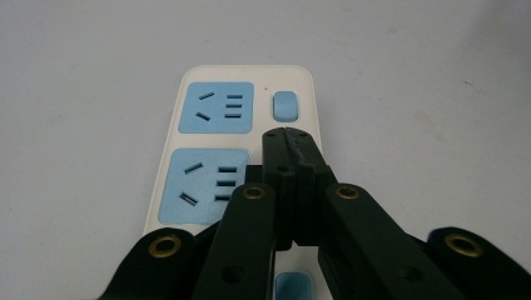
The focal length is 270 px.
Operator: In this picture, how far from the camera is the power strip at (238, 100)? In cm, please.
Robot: 13.4
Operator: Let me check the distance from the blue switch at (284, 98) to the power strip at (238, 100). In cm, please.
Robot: 2.3
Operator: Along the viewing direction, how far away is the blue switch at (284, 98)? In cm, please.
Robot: 13.2
